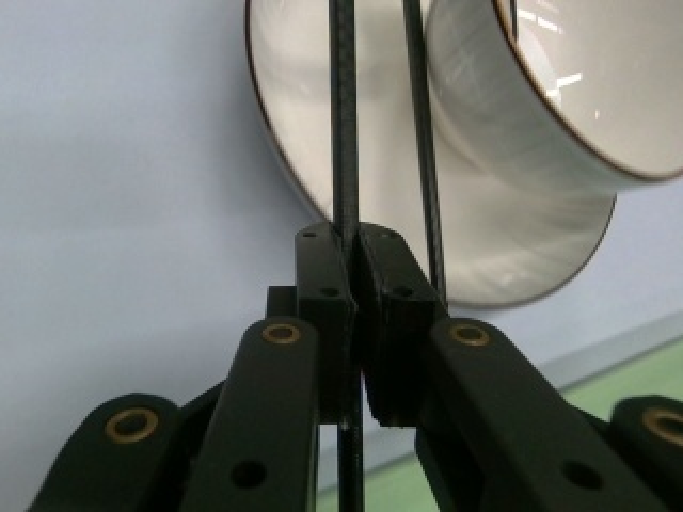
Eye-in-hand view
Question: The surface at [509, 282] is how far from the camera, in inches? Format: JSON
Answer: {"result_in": 8}

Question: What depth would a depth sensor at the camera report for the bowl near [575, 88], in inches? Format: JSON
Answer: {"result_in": 9}

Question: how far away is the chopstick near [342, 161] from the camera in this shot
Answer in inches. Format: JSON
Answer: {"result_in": 4}

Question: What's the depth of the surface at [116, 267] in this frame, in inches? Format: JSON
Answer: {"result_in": 6}

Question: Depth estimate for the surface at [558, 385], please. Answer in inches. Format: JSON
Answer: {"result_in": 9}

